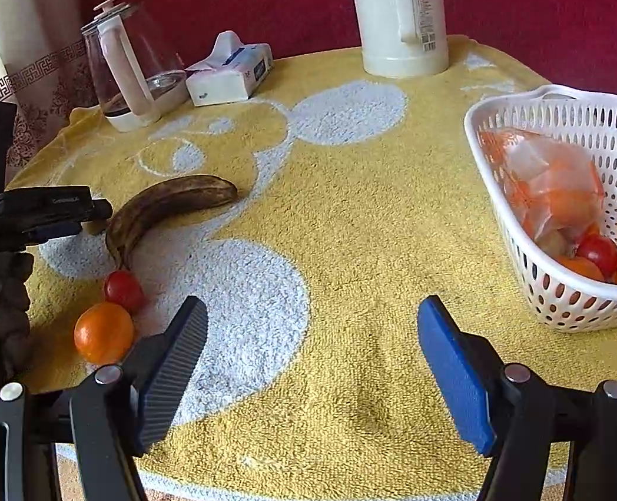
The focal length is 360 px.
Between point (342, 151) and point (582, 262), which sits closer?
point (582, 262)

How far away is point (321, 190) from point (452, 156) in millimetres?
114

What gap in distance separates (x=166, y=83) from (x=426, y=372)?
525 mm

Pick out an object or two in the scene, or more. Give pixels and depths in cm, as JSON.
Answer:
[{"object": "red tomato", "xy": [123, 288], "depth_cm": 21.4}, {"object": "orange", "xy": [104, 332], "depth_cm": 18.1}]

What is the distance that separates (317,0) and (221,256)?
0.77m

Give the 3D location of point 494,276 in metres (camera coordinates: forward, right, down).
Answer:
(0.188, 0.106, 0.017)

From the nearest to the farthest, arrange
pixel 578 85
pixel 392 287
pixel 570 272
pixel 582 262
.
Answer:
1. pixel 570 272
2. pixel 582 262
3. pixel 392 287
4. pixel 578 85

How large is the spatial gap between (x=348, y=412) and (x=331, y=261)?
0.327 feet

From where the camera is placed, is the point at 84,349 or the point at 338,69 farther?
the point at 338,69

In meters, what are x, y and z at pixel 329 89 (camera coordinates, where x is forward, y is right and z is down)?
(0.424, 0.027, -0.202)

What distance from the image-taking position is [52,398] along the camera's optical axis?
2.77 inches

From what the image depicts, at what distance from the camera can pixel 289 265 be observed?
0.756 ft

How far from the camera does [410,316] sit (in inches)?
7.28

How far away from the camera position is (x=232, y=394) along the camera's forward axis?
17.0 cm

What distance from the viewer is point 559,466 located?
0.10 m

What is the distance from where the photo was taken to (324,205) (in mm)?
266

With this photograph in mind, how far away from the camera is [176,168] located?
0.36 m

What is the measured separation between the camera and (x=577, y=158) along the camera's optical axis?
0.532 ft
